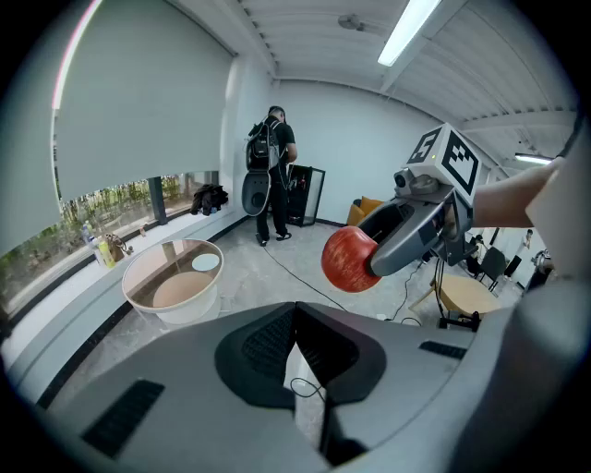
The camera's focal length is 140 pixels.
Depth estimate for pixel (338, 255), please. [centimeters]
15.5 centimeters
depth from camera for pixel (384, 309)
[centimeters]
119.8 centimeters
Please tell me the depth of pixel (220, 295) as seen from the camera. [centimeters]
107.9 centimeters
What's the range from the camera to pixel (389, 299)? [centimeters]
131.8 centimeters
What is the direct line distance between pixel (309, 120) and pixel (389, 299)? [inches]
132.3 inches
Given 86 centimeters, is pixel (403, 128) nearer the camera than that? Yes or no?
No
